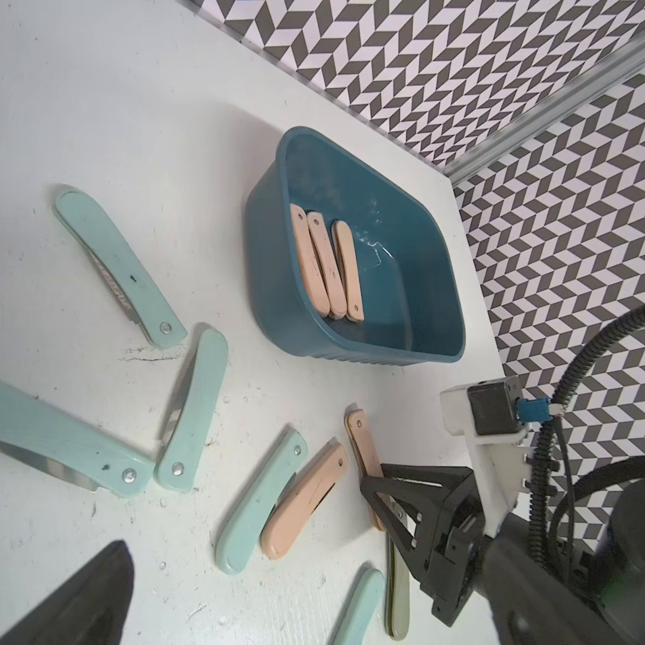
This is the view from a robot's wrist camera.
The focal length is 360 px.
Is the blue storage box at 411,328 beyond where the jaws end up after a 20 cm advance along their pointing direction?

yep

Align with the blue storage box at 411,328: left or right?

right

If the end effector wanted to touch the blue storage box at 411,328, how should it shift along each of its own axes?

right 14.3 cm / down 9.2 cm / forward 33.6 cm

